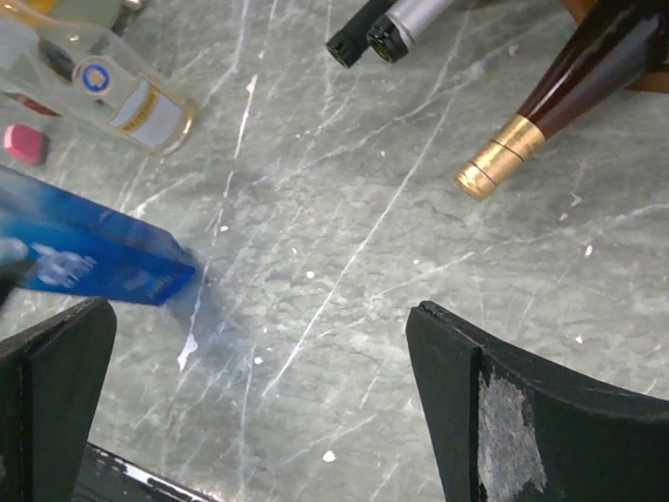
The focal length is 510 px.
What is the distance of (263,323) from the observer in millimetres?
483

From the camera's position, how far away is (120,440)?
509 mm

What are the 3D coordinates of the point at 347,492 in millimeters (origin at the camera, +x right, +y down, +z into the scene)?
(10, 198, 422)

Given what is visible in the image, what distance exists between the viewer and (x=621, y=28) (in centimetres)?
34.6

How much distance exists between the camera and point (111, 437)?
0.51 metres

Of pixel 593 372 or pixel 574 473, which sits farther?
pixel 593 372

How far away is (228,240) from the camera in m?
0.52

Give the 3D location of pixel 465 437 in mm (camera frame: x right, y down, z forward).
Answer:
(27, 39, 109)

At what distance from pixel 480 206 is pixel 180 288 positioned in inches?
11.73

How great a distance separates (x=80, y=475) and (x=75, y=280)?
276 millimetres

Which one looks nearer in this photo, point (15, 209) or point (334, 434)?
point (15, 209)

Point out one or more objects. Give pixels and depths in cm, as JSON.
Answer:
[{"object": "gold cap", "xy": [497, 159], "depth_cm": 37.2}]

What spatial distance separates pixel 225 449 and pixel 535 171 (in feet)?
1.20

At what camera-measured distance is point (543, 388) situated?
84 mm

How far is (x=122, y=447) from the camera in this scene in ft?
1.66

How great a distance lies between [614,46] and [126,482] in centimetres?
55.5

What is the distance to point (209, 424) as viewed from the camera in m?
0.48

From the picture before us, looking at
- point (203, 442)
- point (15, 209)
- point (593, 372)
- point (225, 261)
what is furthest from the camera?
point (225, 261)
